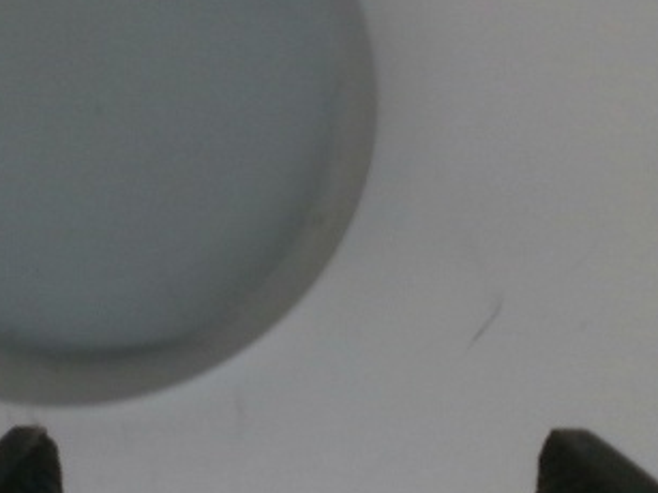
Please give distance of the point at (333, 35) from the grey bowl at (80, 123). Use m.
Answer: 0.09 m
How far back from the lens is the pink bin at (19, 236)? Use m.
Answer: Can't see any pink bin
